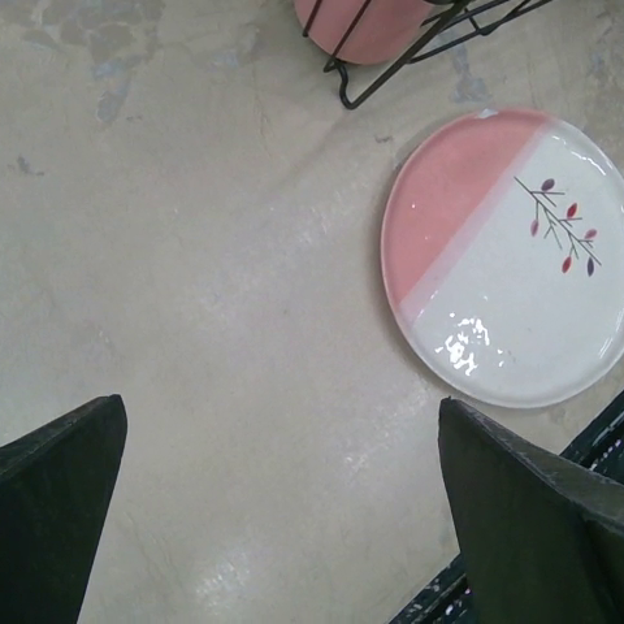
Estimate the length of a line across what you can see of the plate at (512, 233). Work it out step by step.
Actual size: about 21.0 cm
Opposite edges: (507, 111), (521, 407)
Apparent size = sqrt((521 - 507)^2 + (407 - 111)^2) = 296 px
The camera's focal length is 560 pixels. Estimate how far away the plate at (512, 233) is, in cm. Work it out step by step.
Distance from the camera = focal length * actual size / apparent size = 560 * 21.0 / 296 = 39.7 cm
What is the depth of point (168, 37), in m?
0.354
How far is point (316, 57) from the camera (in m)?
0.376
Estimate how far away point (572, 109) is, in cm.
42.0
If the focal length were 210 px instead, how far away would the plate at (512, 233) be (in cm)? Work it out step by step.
Distance from the camera = focal length * actual size / apparent size = 210 * 21.0 / 296 = 14.9 cm
